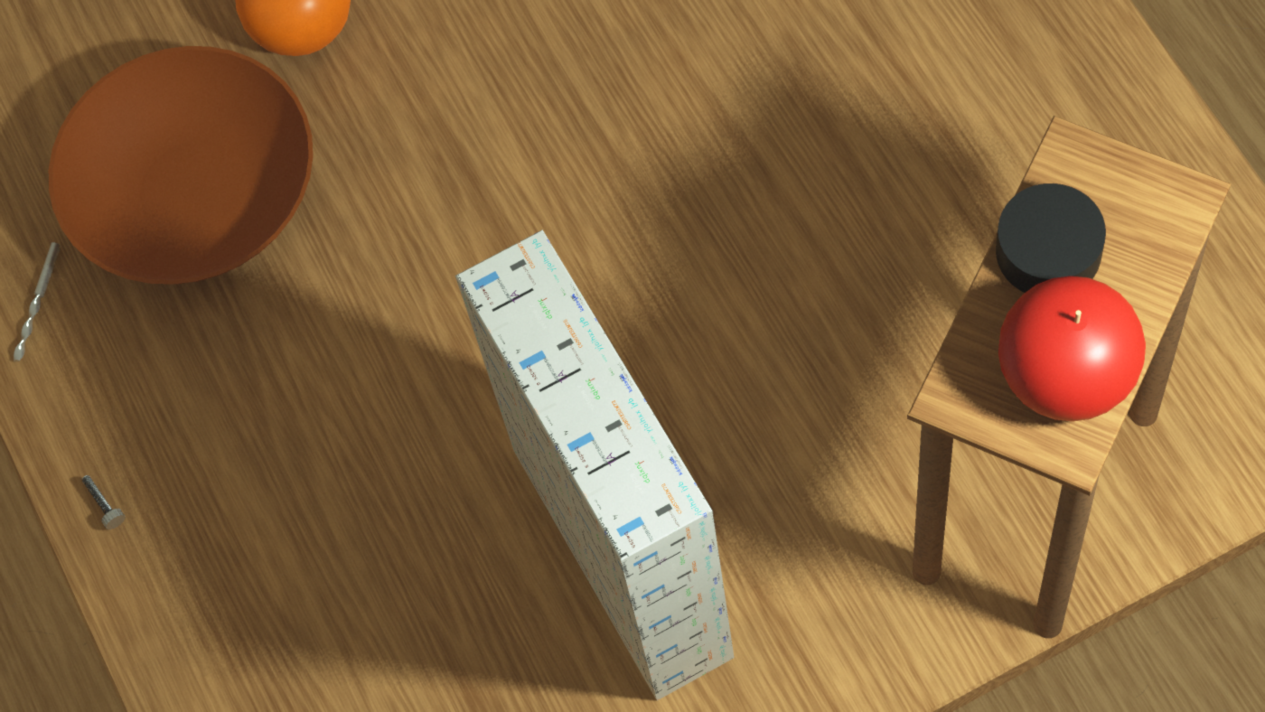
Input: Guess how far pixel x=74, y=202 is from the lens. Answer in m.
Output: 1.73 m
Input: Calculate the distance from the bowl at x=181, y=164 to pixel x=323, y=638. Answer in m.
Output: 0.36 m
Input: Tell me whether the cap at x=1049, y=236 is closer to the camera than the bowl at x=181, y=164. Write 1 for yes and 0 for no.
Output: 1
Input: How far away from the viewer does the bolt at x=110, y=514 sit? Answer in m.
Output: 1.65 m
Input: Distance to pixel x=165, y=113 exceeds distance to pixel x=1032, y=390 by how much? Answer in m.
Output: 0.48 m
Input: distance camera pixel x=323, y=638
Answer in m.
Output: 1.62 m
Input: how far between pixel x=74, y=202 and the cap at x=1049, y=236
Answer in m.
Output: 0.71 m
